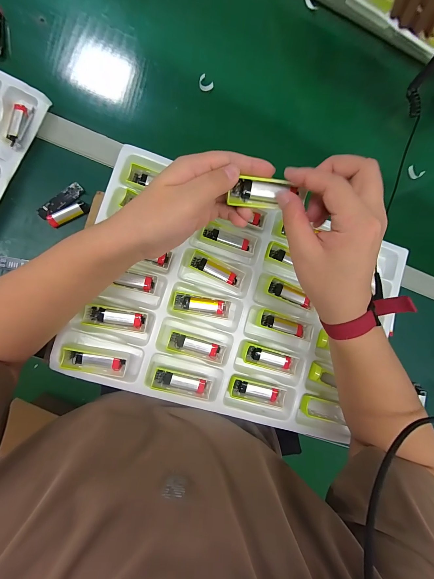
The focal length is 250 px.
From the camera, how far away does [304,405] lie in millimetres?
362

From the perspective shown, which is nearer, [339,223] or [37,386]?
[339,223]

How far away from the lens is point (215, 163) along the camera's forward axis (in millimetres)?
221

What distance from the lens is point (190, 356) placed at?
339mm

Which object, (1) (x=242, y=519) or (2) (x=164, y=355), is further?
(2) (x=164, y=355)

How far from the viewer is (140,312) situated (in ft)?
1.09

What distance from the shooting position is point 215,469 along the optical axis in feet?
0.85

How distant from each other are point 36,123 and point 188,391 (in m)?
0.42

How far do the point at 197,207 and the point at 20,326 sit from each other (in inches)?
8.05

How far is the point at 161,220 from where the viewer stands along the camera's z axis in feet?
0.66

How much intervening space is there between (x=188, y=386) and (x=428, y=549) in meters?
0.27

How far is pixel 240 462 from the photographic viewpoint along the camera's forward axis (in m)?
0.28

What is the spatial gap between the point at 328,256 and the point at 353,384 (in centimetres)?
15.9

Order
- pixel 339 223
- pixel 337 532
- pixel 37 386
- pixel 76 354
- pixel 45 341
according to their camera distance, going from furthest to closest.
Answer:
1. pixel 37 386
2. pixel 76 354
3. pixel 45 341
4. pixel 337 532
5. pixel 339 223

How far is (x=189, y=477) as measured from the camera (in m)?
0.24

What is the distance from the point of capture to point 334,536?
21.7 centimetres

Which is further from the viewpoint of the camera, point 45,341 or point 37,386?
point 37,386

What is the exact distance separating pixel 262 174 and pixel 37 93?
0.36 meters

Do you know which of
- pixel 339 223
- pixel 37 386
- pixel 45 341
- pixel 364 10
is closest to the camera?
pixel 339 223

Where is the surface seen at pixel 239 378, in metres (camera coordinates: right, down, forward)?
(0.031, 0.126, 0.352)

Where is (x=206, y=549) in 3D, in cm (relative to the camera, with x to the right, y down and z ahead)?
(-0.8, 18.8, 18.1)

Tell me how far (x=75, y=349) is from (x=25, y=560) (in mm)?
209

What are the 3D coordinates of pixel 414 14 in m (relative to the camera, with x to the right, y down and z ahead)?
(0.283, -0.394, 0.359)
